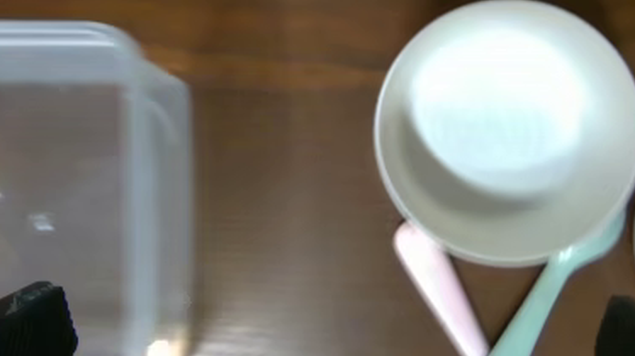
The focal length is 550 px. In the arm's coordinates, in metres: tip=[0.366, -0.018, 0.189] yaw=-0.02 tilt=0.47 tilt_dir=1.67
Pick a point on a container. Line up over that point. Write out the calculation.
Container: at (46, 116)
Where the gripper would land: (350, 212)
Error right in the image ≈ -0.173 m
Error up in the image ≈ 0.052 m
Image right, in the arm's axes = (cos(yaw), sin(yaw)) = (cos(-0.02), sin(-0.02)) = (1.000, -0.020)
Image up, in the arm's axes = (-sin(yaw), cos(yaw)) = (0.020, 1.000)
Move = error right * image right + error up * image up = -0.173 * (1.000, -0.020) + 0.052 * (0.020, 1.000) = (-0.172, 0.055) m
Target = tip + move = (0.366, -0.018) + (-0.172, 0.055) = (0.194, 0.037) m
Distance to move = sqrt((-0.172)^2 + 0.055^2) = 0.181 m
Lined up before the move (within 0.02 m)? 0.181 >= 0.02, so no
